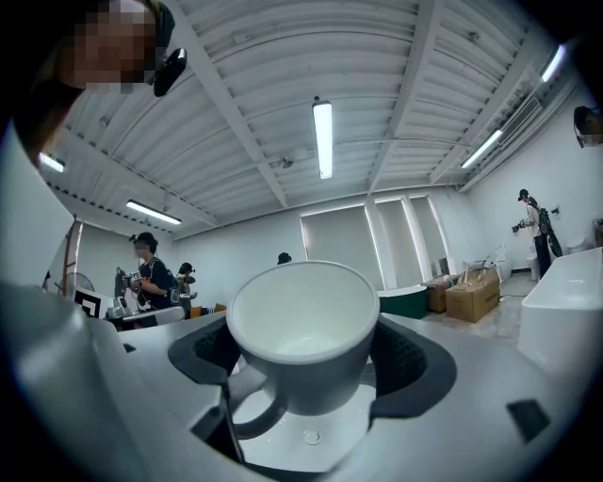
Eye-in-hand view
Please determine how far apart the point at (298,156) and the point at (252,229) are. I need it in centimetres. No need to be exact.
244 cm
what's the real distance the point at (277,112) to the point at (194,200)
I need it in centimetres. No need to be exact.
263 cm
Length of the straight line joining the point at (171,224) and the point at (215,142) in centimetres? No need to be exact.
343 cm
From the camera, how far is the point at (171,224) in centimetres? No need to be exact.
341 cm
